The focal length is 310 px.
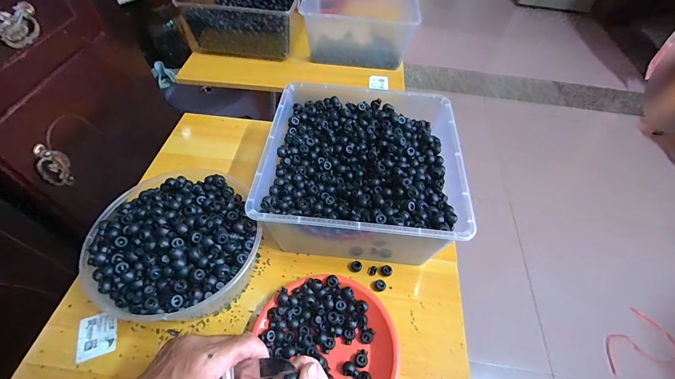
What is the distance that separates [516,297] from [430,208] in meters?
0.768

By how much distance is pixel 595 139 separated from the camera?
1.319m

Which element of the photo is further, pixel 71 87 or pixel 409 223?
pixel 71 87

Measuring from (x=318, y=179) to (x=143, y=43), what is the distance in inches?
51.24

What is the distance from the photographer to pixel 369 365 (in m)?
0.418

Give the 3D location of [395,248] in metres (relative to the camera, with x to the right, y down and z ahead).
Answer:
(0.095, 0.097, 0.504)

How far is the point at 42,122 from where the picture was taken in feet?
1.678

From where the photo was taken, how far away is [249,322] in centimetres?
45.2

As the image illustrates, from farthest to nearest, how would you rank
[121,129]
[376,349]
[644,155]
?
[644,155] > [121,129] > [376,349]

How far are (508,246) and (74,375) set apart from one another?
3.788 ft

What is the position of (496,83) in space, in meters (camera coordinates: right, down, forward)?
(0.804, -0.536, 1.559)

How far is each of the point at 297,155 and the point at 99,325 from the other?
37.8 cm

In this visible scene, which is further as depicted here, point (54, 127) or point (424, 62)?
point (424, 62)

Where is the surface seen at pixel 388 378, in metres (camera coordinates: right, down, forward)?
(0.066, 0.243, 0.397)

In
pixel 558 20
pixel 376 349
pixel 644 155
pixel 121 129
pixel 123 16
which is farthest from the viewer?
pixel 558 20

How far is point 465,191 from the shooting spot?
1.415ft

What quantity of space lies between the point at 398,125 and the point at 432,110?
0.232ft

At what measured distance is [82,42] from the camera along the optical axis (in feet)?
1.807

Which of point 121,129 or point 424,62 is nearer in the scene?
point 121,129

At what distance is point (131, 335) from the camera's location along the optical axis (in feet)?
1.430

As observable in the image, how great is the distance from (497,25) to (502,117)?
1024 mm

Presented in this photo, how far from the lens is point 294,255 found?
0.516m

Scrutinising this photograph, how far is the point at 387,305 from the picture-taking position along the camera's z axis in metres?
0.473
